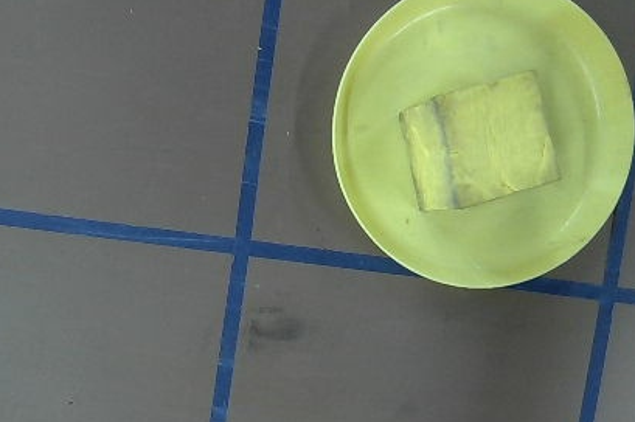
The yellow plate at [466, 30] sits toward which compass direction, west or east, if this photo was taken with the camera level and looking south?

West

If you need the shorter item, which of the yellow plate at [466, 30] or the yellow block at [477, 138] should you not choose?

The yellow plate

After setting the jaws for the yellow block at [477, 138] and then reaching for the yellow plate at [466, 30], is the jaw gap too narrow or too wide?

Too narrow

